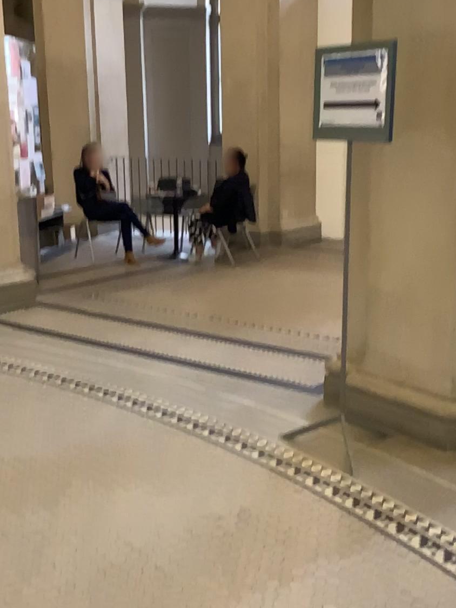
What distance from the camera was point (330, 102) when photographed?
356 centimetres

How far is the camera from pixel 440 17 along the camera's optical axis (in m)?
3.76

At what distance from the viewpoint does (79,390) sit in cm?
484

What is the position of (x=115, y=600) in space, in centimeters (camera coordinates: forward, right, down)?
(276, -36, 95)

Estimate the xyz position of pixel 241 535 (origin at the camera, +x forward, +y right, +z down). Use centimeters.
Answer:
(318, 5, 85)

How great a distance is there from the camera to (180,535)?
125 inches

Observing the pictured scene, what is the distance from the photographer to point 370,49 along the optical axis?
3575 mm

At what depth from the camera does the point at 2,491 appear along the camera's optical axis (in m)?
3.57

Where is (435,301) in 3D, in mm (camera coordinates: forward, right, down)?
(4022, 970, -13)

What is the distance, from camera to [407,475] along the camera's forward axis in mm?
3686

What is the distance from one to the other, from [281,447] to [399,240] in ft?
3.76

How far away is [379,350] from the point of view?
440 centimetres

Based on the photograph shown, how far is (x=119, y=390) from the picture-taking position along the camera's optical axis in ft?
15.8
